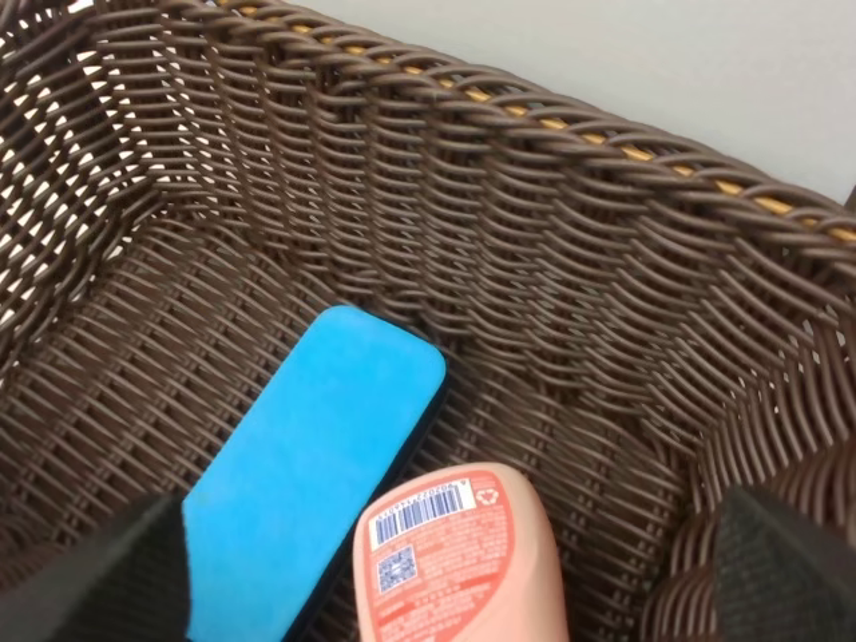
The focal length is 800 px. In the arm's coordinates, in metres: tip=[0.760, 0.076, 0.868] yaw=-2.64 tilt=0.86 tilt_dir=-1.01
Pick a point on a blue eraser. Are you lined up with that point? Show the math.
Blue eraser: pixel (274, 507)
Going straight down, the gripper lands at: (476, 634)
Offset right in the picture ≈ -0.062 m
Offset up in the picture ≈ 0.039 m
Picture right, in the arm's axes = (cos(yaw), sin(yaw)) = (cos(-2.64), sin(-2.64)) = (-0.877, -0.481)
Picture up, in the arm's axes = (-sin(yaw), cos(yaw)) = (0.481, -0.877)
Move = offset right · picture right + offset up · picture up = -0.062 · (-0.877, -0.481) + 0.039 · (0.481, -0.877) = (0.073, -0.004) m
New position = tip + move = (0.760, 0.076) + (0.073, -0.004) = (0.833, 0.072) m
Length of the move = √(0.073² + (-0.004)²) = 0.073 m
Lined up (within 0.02 m)? 0.073 ≥ 0.02, so no
